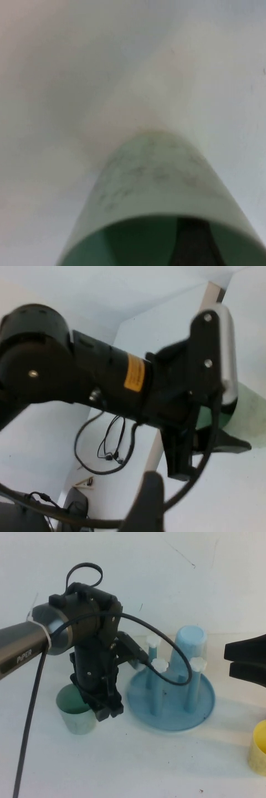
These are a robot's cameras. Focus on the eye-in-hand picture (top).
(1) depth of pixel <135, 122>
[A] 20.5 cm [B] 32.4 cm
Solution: A
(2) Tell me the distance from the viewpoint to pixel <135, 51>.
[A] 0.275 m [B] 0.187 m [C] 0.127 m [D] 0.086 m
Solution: B
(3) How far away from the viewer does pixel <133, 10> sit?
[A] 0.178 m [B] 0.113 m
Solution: A
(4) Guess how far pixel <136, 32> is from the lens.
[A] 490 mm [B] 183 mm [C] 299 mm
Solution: B
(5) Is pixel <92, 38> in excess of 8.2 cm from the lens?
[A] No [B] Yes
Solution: B
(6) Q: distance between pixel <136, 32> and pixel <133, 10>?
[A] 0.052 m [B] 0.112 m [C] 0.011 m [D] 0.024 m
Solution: C
